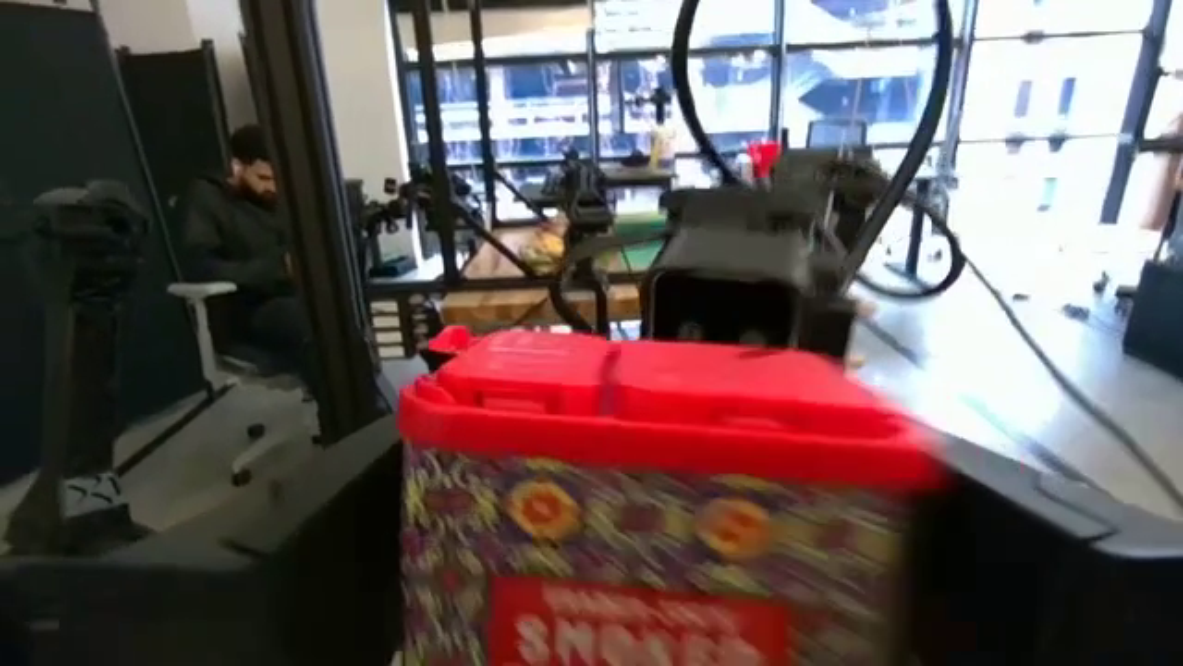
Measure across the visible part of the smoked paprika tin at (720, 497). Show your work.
Physical span ≈ 6.0 cm
Endpoints: (405, 497), (915, 497)
Apparent span = 915 − 405 = 510 px
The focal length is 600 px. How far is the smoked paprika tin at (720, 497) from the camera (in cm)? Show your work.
Depth = focal length × physical span / apparent span = 600 × 6.0 / 510 = 7.1 cm
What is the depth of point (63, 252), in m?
0.439
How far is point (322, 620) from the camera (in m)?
0.069
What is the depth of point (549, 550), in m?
0.073
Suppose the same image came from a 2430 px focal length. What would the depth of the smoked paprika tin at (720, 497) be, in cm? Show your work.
Depth = focal length × physical span / apparent span = 2430 × 6.0 / 510 = 28.6 cm
